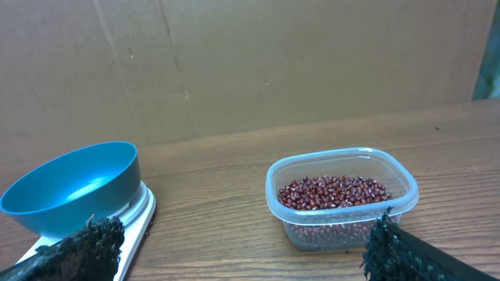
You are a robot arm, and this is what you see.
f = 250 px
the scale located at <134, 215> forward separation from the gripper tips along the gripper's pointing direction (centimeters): 20.3
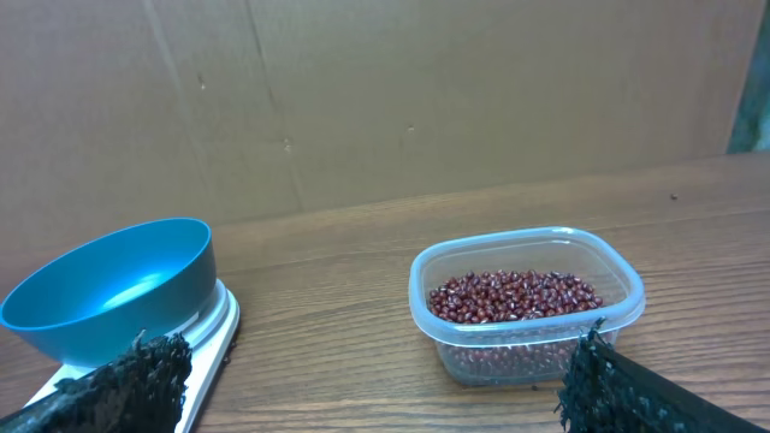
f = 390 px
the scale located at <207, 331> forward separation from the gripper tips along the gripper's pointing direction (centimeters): 20.3
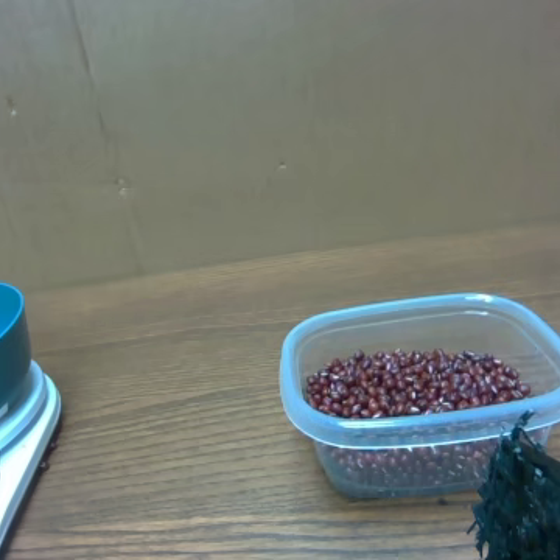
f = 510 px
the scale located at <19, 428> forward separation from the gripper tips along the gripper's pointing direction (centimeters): 20.3
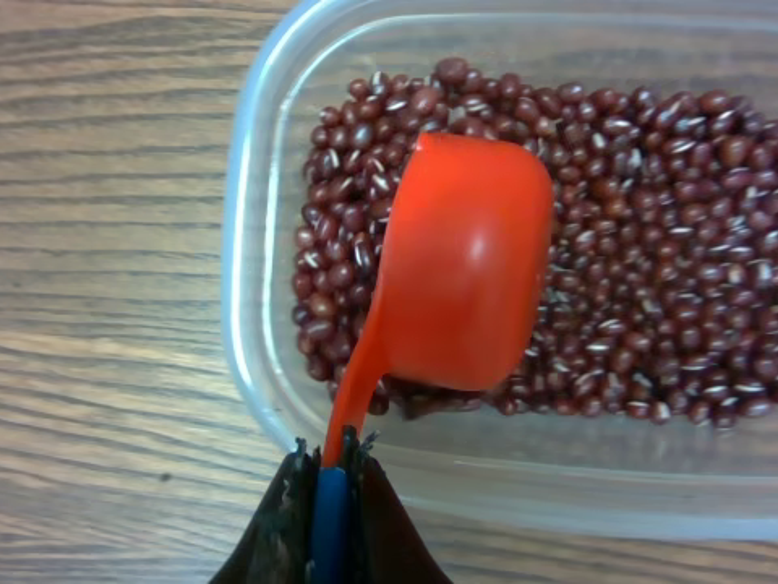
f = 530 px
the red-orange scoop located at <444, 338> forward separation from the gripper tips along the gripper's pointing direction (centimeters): 2.3
